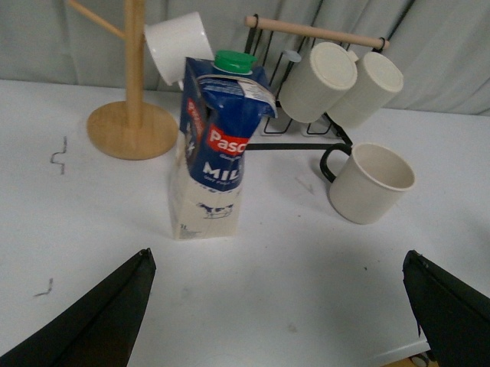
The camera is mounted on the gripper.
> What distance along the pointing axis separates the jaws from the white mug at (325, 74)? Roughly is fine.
The white mug at (325, 74): 13 inches.
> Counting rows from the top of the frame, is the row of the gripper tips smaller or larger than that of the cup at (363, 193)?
The row number is larger for the gripper tips.
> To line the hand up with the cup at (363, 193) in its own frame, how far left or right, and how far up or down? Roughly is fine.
Go 6 inches right and 5 inches down.
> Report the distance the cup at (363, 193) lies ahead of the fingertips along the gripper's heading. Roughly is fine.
I'd say 10 inches.
